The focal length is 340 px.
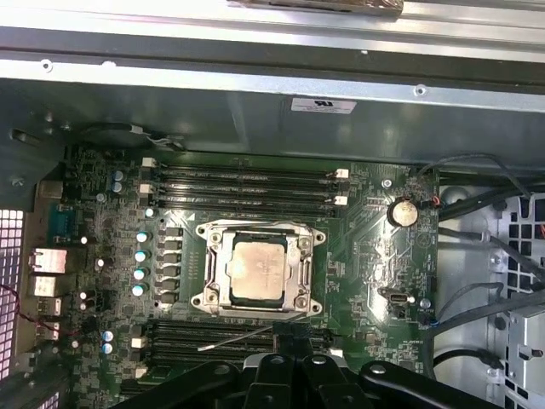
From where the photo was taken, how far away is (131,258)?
0.882 feet

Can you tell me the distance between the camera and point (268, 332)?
262 mm

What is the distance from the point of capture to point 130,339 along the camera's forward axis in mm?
265

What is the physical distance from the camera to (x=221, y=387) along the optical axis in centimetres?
10.4

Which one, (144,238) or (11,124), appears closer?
(11,124)

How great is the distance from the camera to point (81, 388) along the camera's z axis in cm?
26.3

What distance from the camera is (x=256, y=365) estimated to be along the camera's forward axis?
4.45 inches

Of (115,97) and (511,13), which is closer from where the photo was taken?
(115,97)

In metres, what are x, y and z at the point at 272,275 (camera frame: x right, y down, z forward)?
(0.000, 0.052, 0.262)

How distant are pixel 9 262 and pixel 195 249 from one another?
12.3cm

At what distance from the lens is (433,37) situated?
30.8 cm

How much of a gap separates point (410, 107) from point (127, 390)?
0.893ft

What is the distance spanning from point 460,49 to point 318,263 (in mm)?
238

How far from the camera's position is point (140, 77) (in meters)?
0.124

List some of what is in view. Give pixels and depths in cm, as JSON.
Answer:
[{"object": "cpu", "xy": [258, 271], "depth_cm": 26.2}]

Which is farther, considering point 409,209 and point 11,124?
point 409,209

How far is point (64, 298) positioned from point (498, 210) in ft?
1.197

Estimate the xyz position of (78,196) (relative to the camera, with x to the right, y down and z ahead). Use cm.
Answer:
(-15.6, -1.0, 27.0)
